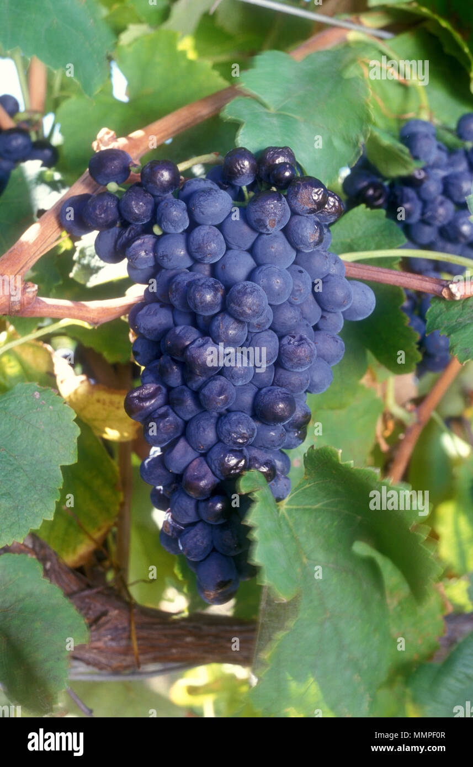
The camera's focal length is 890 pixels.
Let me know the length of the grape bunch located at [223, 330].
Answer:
162 mm
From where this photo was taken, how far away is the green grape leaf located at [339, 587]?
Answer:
365 mm
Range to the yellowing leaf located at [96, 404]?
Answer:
423 mm
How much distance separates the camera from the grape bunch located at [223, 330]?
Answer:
312 mm
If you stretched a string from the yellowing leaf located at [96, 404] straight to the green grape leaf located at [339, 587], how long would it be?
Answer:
144 mm
